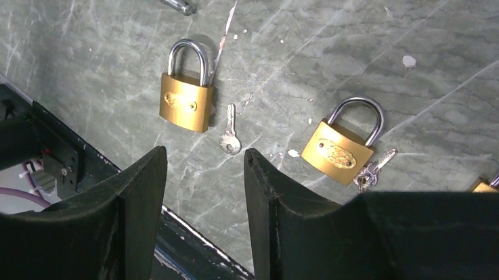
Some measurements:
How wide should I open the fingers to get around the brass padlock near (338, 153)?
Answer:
Around 0.036 meters, I'd say.
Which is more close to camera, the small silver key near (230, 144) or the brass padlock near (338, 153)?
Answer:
The nearer one is the brass padlock.
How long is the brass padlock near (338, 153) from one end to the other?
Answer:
I make the brass padlock near (338, 153) about 0.056 meters.
